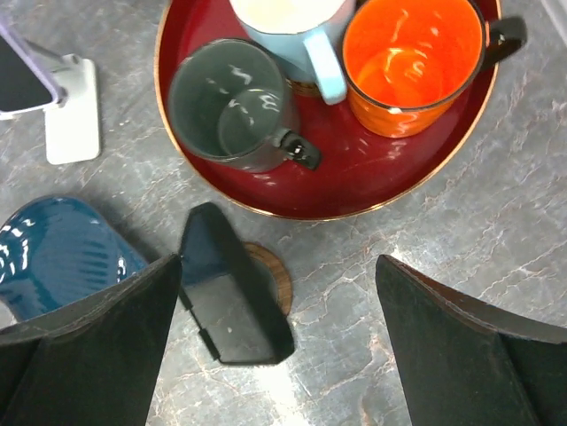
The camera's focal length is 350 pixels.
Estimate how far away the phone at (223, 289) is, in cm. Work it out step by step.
Real span ≈ 7.2 cm
Edges: (186, 220), (263, 363)
Span in the image = √((263 - 186)² + (363 - 220)²) = 162 px
Distance = focal length × real span / span in the image = 350 × 7.2 / 162 = 15.6 cm
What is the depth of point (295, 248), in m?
0.323
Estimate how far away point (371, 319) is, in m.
0.306
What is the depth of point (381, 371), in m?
0.303
